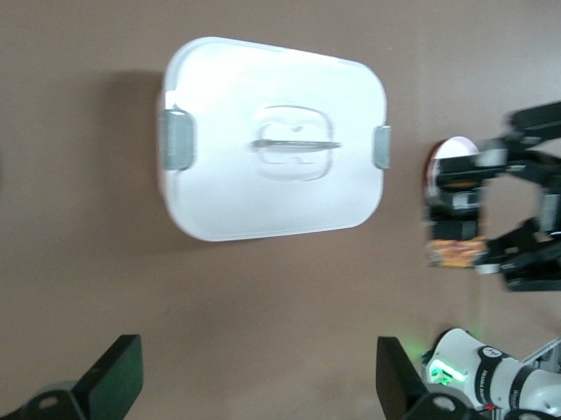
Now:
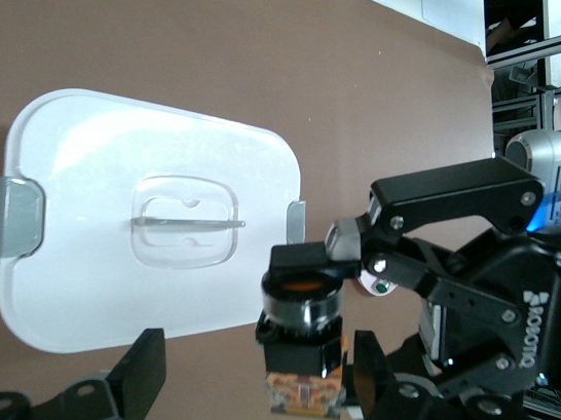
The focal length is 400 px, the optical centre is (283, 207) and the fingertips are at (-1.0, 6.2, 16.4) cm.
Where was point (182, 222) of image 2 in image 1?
[291, 143]
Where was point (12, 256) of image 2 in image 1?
[176, 169]
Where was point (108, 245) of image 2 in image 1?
[239, 162]
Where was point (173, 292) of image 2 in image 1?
[285, 199]
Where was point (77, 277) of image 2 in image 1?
[220, 186]
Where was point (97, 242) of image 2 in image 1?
[231, 160]
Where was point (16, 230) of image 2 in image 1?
[179, 149]
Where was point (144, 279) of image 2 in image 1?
[264, 189]
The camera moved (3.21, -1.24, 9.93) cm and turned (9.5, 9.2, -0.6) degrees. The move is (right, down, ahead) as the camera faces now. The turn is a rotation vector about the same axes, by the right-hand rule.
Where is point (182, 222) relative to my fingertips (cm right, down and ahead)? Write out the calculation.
Match in image 1: (291, 143)
Lens distortion: small
Without the rotation = (291, 143) rotated by (-9.5, -9.2, 0.6) degrees = (227, 209)
Disparity in x = 227 − 182 = 45 px
Pixels from centre = 227 − 283 = -56 px
Depth = (focal length × move right − pixels from centre × move ahead) ÷ disparity = (400 × 3.21 − (-56) × 9.93) ÷ 45 = (1284 − (-556.08)) ÷ 45 = 1840.08 ÷ 45 = 40.9 cm
Right of the camera = (x − centre x) × depth ÷ focal length = (182 − 283) × 40.9 ÷ 400 = -10.3 cm
Down from the camera = (y − centre y) × depth ÷ focal length = (222 − 207) × 40.9 ÷ 400 = 1.5 cm
Offset = (right, down, depth) − fingertips = (-10.3, 1.5, 40.9) − (-1.0, 6.2, 16.4) = (-9.3, -4.7, 24.5) cm
Between the fingers? no
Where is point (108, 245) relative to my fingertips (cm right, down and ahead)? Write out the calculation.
Match in image 1: (239, 162)
Lens distortion: small
Without the rotation = (239, 162) rotated by (-9.5, -9.2, 0.6) degrees = (173, 227)
Disparity in x = 173 − 108 = 65 px
Pixels from centre = 173 − 283 = -110 px
Depth = (focal length × move right − pixels from centre × move ahead) ÷ disparity = (400 × 3.21 − (-110) × 9.93) ÷ 65 = (1284 − (-1092.3)) ÷ 65 = 2376.3 ÷ 65 = 36.6 cm
Right of the camera = (x − centre x) × depth ÷ focal length = (108 − 283) × 36.6 ÷ 400 = -16.0 cm
Down from the camera = (y − centre y) × depth ÷ focal length = (245 − 207) × 36.6 ÷ 400 = 3.5 cm
Offset = (right, down, depth) − fingertips = (-16.0, 3.5, 36.6) − (-1.0, 6.2, 16.4) = (-15.0, -2.7, 20.2) cm
Between the fingers? no
